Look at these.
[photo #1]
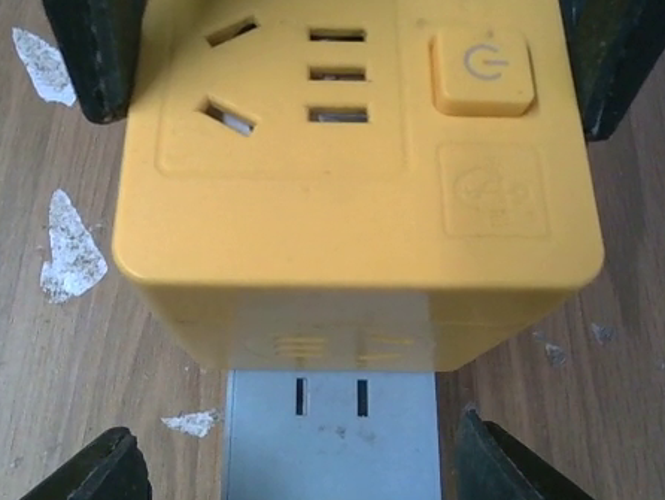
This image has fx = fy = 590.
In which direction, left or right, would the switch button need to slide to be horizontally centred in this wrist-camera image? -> left
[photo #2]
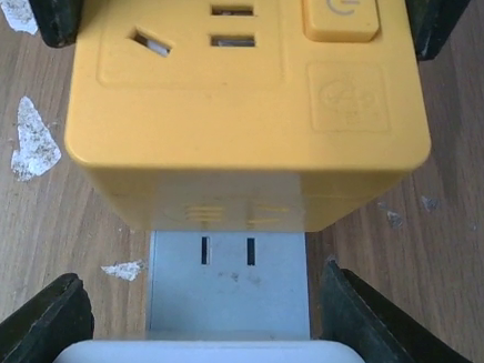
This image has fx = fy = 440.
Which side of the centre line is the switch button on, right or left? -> right
